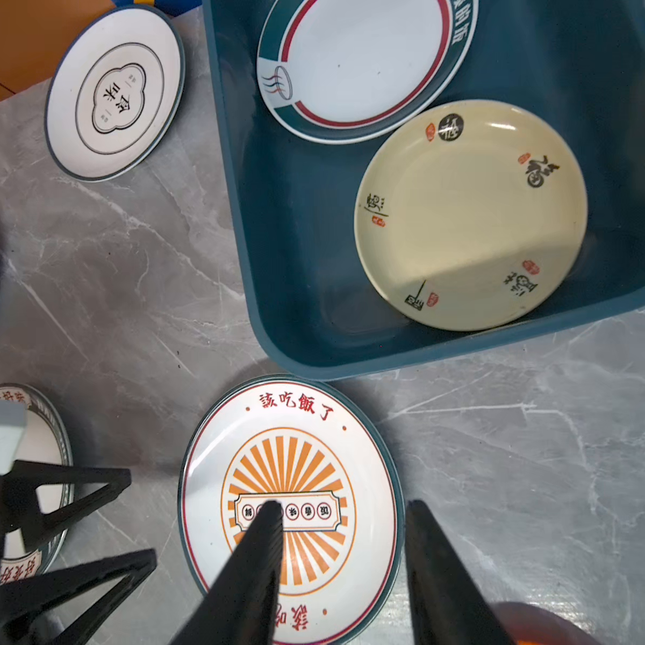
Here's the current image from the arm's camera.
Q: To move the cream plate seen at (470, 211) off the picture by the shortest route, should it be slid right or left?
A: right
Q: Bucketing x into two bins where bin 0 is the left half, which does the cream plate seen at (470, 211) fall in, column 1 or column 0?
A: column 1
